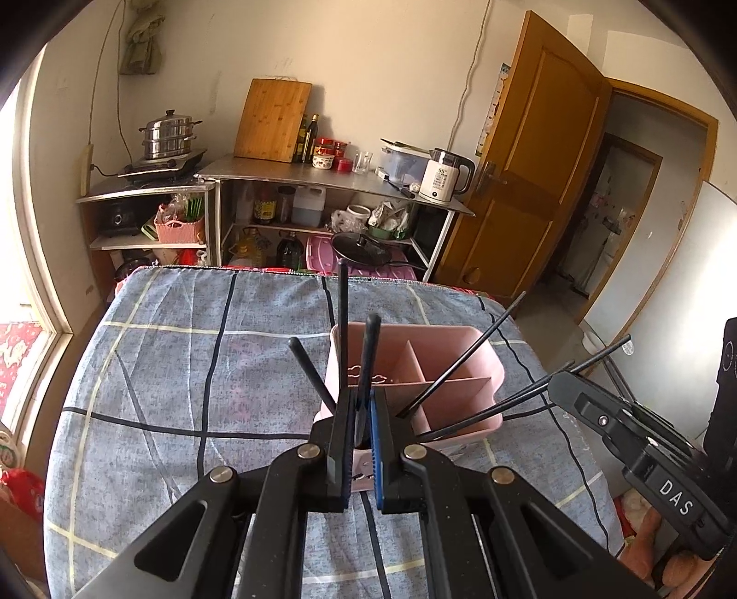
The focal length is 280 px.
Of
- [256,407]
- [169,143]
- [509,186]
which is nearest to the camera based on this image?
[256,407]

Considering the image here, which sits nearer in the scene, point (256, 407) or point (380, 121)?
point (256, 407)

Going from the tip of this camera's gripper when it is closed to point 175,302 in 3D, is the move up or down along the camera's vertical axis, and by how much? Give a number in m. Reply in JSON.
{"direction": "up", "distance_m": 0.067}

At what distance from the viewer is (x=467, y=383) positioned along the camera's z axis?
236 millimetres

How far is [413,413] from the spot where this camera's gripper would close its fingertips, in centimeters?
11.4

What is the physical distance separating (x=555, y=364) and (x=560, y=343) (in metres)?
0.38

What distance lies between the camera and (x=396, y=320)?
46.7cm

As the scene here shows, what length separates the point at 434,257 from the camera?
1.32 metres

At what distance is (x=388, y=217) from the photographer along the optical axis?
57.62 inches

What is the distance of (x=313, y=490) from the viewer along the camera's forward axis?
2.68 inches

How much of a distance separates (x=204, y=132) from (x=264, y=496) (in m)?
1.63

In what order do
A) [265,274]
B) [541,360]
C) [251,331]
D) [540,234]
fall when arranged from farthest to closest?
[541,360] → [540,234] → [265,274] → [251,331]

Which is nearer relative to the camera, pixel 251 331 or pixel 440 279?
pixel 251 331

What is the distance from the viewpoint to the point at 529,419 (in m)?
0.36

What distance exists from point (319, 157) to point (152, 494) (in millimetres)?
1401

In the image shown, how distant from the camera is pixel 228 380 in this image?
0.30m

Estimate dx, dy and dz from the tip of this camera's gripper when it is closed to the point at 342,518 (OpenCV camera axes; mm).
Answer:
(-22, 151, 92)

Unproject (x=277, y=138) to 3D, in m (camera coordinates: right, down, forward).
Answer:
(-0.427, -0.899, 1.120)

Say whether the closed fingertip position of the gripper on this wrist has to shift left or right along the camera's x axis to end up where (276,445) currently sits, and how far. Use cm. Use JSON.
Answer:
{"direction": "left", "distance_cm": 9.2}

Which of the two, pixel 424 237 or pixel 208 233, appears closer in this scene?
pixel 208 233

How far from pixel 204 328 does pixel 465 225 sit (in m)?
1.34

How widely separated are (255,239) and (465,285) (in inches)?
48.12

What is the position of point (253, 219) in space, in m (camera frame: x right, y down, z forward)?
(-0.577, -0.533, 1.312)

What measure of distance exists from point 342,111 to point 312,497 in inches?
61.45

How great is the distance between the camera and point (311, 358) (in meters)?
0.36

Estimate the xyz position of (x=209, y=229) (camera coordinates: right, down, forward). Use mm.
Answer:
(-642, -384, 1001)

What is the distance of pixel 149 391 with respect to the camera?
25.6 cm
